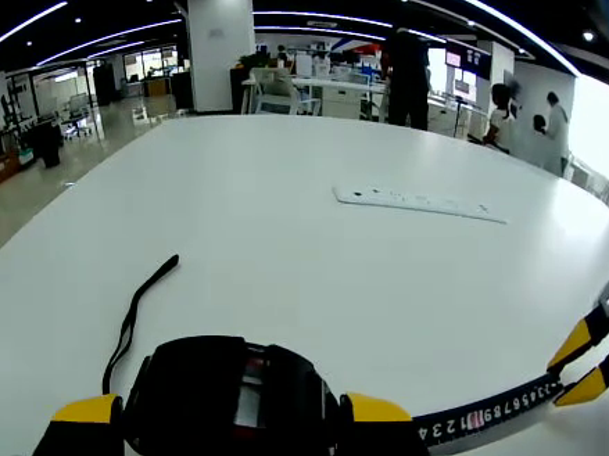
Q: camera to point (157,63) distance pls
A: Estimated at 4.78 metres.
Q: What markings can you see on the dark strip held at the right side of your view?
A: The dark strip is marked with white numbers and measuring lines.
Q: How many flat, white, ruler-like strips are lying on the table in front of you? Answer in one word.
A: One
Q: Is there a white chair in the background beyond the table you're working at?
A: Yes, there is a white chair in the background.
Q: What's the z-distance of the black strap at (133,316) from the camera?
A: Somewhere near 0.18 metres.
